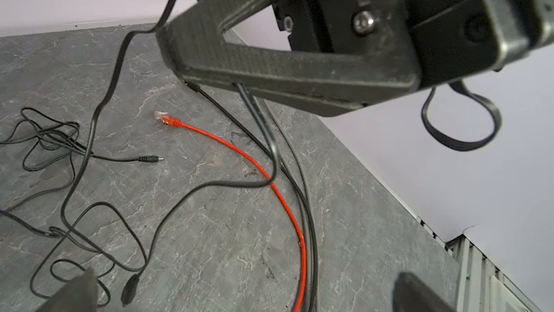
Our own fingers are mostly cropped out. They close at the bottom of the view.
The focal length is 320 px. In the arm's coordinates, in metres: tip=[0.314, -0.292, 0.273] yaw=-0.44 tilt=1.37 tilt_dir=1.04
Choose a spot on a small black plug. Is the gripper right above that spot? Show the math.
Small black plug: at (129, 288)
Spot straight below the gripper: below the picture
Offset right in the picture ~ 0.002 m
Offset up in the picture ~ 0.101 m
Picture right, in the arm's axes = (cos(yaw), sin(yaw)) = (cos(-0.44), sin(-0.44)) = (0.905, -0.426)
Picture up, in the arm's axes = (-sin(yaw), cos(yaw)) = (0.426, 0.905)
Move = offset right * picture right + offset up * picture up = 0.002 * (0.905, -0.426) + 0.101 * (0.426, 0.905) = (0.045, 0.091) m
New position = tip + move = (0.314, -0.292) + (0.045, 0.091) = (0.359, -0.201) m
Length of the move = sqrt(0.045**2 + 0.091**2) = 0.102 m
Lined up (within 0.02 m)? 0.102 >= 0.02, so no
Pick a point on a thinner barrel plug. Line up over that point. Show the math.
Thinner barrel plug: at (143, 159)
Spot straight below the gripper: below the picture
Offset right in the picture ~ -0.019 m
Offset up in the picture ~ 0.244 m
Picture right, in the arm's axes = (cos(yaw), sin(yaw)) = (cos(-0.44), sin(-0.44)) = (0.905, -0.426)
Picture up, in the arm's axes = (-sin(yaw), cos(yaw)) = (0.426, 0.905)
Move = offset right * picture right + offset up * picture up = -0.019 * (0.905, -0.426) + 0.244 * (0.426, 0.905) = (0.087, 0.229) m
New position = tip + move = (0.314, -0.292) + (0.087, 0.229) = (0.401, -0.063) m
Length of the move = sqrt(0.087**2 + 0.229**2) = 0.245 m
Already lined up (within 0.02 m)? 0.245 >= 0.02, so no
